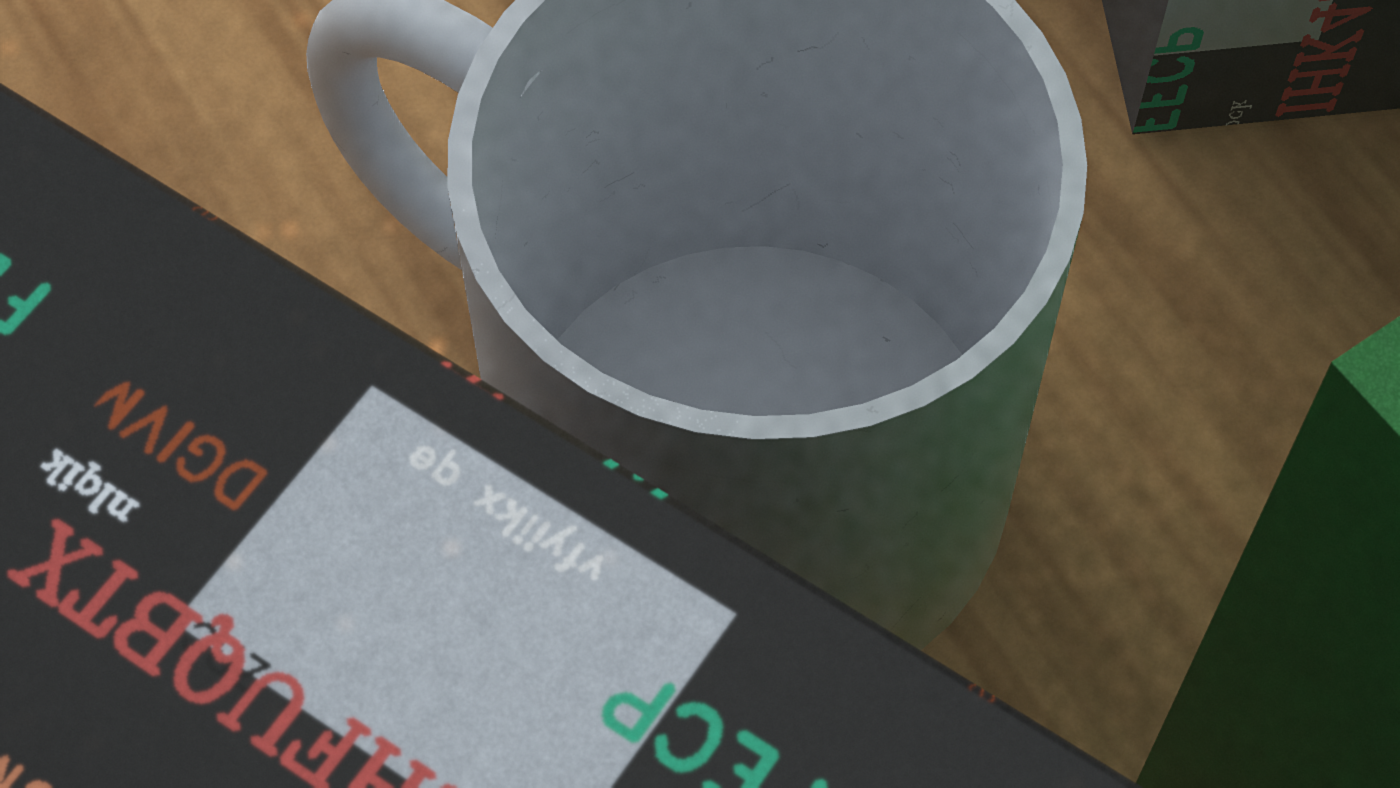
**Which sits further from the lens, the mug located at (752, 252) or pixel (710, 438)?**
The mug located at (752, 252)

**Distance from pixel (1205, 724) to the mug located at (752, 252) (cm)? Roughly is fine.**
~15 centimeters

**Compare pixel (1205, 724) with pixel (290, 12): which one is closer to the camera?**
Pixel (1205, 724)

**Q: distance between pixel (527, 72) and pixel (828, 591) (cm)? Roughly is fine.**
~8 centimeters

